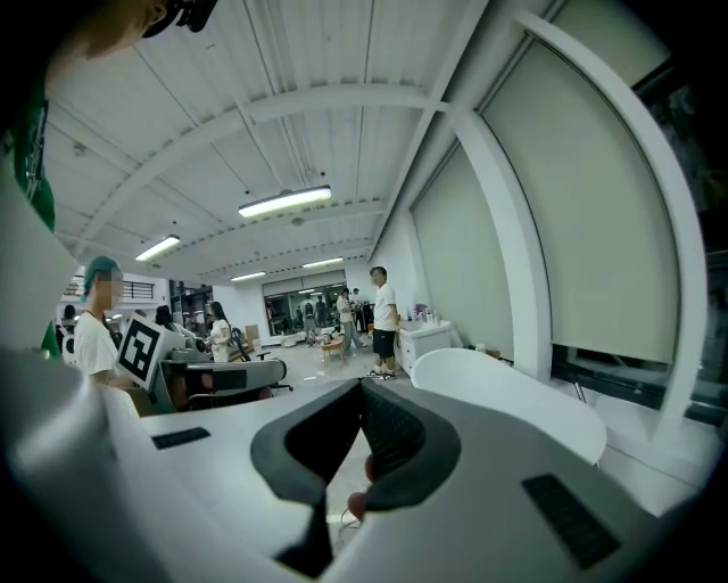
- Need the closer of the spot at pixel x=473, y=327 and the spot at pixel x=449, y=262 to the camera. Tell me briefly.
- Going with the spot at pixel x=473, y=327.
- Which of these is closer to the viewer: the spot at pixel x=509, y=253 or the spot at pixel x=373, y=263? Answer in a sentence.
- The spot at pixel x=509, y=253 is in front.
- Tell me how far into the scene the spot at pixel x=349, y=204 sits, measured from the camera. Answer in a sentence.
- That's 2.74 m.
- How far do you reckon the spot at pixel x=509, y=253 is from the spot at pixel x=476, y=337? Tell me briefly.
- Approximately 1.03 m.
